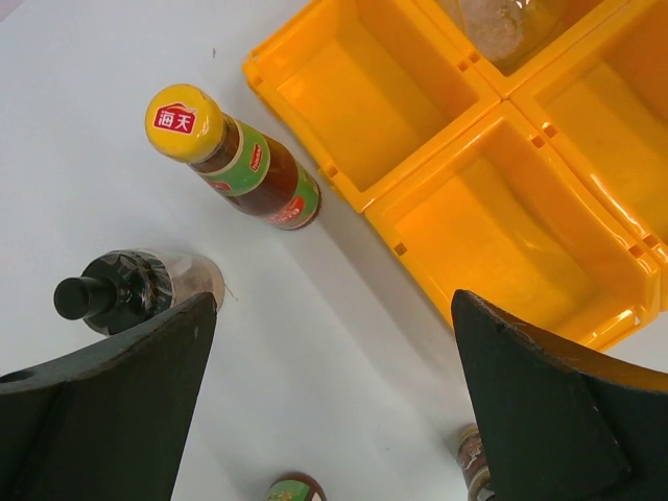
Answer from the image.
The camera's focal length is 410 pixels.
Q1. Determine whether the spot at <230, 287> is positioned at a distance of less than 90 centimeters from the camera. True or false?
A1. true

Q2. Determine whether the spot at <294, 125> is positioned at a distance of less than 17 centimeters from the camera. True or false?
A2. false

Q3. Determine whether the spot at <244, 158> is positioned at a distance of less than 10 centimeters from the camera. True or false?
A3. false

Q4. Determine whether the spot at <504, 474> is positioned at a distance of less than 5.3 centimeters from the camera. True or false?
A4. false

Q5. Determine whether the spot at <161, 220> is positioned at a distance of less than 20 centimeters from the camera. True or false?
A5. false

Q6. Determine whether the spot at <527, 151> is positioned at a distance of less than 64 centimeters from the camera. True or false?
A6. true

